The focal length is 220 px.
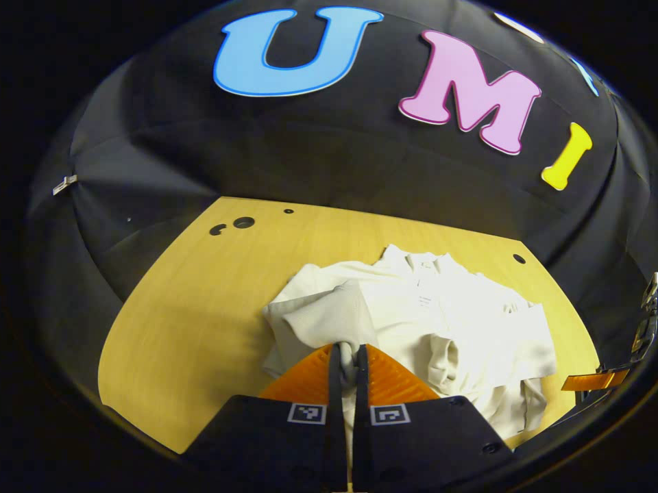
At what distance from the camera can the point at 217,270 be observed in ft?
1.30

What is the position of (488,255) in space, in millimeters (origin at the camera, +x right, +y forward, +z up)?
(463, 519, -29)

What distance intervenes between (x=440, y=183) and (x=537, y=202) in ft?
1.26

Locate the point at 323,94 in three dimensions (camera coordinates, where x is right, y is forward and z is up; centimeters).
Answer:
(-2.2, 35.1, 35.7)

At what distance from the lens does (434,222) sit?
0.62 meters

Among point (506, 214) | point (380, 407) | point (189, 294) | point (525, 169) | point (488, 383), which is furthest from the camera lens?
point (506, 214)

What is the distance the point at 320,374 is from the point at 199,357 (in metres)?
0.26

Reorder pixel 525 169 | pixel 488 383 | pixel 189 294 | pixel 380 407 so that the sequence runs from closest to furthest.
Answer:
pixel 380 407, pixel 488 383, pixel 189 294, pixel 525 169

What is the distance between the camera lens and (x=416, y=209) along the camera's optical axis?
1.940 feet

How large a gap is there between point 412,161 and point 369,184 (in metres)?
0.13

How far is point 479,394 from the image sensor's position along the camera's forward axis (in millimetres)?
188

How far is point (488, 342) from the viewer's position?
0.860 ft

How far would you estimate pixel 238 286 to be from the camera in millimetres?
368

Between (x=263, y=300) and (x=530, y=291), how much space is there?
654mm

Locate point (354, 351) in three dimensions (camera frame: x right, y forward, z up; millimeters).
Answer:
(16, 131, -80)

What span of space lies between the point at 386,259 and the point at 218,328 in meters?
0.35

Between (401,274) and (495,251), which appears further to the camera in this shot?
(495,251)

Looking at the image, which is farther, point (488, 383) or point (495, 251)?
point (495, 251)

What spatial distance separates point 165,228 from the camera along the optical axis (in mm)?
564

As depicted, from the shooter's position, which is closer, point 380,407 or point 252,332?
point 380,407

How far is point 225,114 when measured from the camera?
0.39m

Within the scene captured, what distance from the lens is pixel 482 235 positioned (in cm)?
61.6

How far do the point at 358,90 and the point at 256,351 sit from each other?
55.6 cm
